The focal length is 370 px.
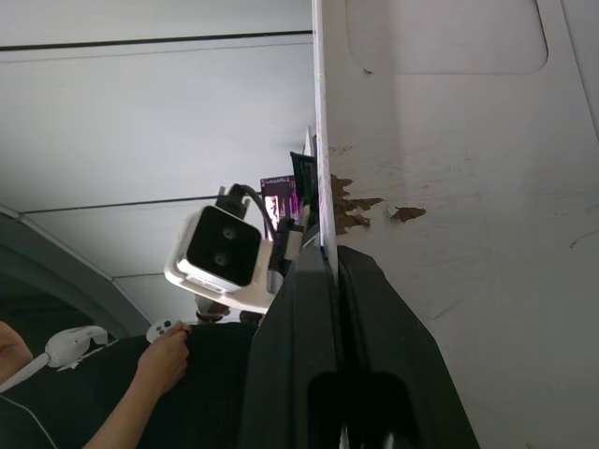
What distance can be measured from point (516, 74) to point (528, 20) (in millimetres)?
30

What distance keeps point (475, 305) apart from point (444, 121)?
7.0 centimetres

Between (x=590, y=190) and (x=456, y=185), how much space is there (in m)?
0.054

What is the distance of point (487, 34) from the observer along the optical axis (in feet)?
0.517

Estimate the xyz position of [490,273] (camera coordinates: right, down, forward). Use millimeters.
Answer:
(64, 16, 120)

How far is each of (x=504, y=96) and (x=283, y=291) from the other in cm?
13.1

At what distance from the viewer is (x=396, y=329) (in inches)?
2.62

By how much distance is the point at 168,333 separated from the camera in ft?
2.929

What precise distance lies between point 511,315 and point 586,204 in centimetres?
5.7

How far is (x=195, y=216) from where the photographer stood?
0.217 metres

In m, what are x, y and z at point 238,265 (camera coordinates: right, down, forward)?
(-0.033, 0.024, 0.214)

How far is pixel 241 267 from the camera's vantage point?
21.4 cm

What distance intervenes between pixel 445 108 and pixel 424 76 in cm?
1.7

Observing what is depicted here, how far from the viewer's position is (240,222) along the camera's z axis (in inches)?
8.72

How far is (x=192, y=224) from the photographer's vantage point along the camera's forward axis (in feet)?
0.702

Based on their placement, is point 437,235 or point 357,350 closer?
point 357,350

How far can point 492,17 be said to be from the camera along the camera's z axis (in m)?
0.160

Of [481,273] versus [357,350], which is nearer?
[357,350]

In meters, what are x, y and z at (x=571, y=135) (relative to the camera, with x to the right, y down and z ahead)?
(0.112, -0.036, 0.147)

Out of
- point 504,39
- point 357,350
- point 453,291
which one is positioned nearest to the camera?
point 357,350

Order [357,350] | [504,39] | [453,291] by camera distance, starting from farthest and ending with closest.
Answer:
[504,39], [453,291], [357,350]

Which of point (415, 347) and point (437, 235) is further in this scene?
point (437, 235)

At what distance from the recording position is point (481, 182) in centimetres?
13.3
